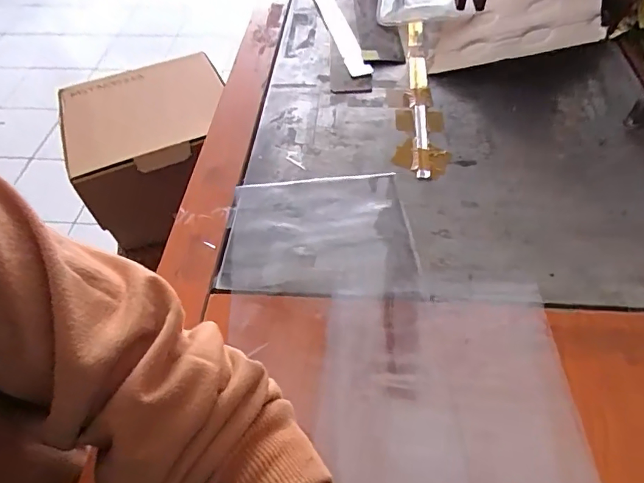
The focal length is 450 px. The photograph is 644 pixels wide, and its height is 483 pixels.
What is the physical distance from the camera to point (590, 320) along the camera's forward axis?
1.026ft

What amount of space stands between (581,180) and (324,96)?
0.882ft

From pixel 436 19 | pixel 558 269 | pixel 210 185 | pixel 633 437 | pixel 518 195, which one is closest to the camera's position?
pixel 633 437

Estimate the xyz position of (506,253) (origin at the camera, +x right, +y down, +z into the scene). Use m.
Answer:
(0.142, 0.009, 0.346)

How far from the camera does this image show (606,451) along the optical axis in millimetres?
278

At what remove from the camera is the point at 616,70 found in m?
0.49

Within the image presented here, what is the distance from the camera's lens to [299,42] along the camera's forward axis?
57.6 cm

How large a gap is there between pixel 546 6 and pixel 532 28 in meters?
0.05

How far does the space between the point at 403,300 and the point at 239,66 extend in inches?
15.25

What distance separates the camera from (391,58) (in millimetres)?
531

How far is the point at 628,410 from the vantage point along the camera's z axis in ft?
0.92

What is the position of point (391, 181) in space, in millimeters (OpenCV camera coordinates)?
(64, -55, 412)

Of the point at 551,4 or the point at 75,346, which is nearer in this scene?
the point at 75,346

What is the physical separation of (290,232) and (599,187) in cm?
26.6

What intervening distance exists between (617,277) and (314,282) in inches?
8.79

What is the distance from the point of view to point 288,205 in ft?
1.30

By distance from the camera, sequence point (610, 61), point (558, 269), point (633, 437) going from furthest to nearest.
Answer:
point (610, 61) → point (558, 269) → point (633, 437)

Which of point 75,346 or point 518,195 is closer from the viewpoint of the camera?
point 75,346

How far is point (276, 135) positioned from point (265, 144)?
17mm

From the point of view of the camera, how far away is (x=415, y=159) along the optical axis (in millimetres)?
425

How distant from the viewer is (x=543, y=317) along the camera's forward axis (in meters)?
0.32

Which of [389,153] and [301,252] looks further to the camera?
[389,153]

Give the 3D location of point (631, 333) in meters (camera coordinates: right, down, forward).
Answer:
(0.209, 0.062, 0.303)
